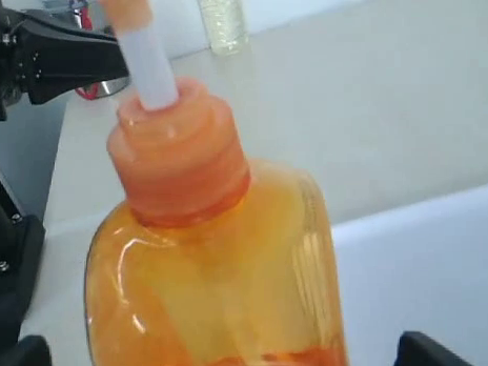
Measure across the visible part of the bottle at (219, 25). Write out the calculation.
Physical size ≈ 6.1 cm
Endpoints: (205, 29), (244, 20)
Apparent size = √((244 - 205)² + (29 - 20)²) = 40 px
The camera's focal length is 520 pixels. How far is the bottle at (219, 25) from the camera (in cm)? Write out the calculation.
Depth = focal length × physical size / apparent size = 520 × 6.1 / 40 = 79.3 cm
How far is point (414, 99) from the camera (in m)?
0.574
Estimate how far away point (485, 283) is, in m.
0.362
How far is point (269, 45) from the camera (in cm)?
79.0
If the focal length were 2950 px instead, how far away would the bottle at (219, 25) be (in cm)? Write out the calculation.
Depth = focal length × physical size / apparent size = 2950 × 6.1 / 40 = 449.9 cm
